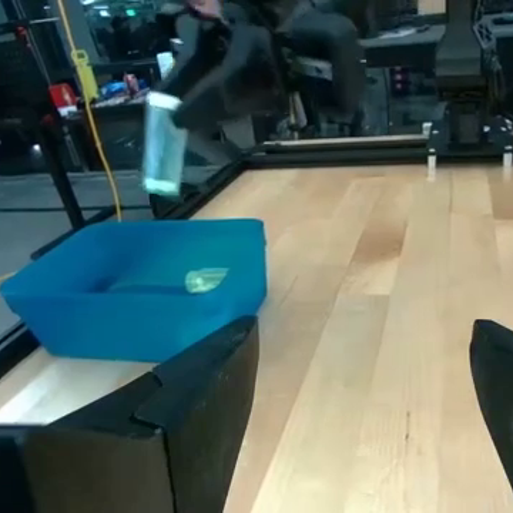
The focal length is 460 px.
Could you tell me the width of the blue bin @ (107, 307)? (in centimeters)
approximately 19.6 cm

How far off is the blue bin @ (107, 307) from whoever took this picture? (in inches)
approximately 12.9 in

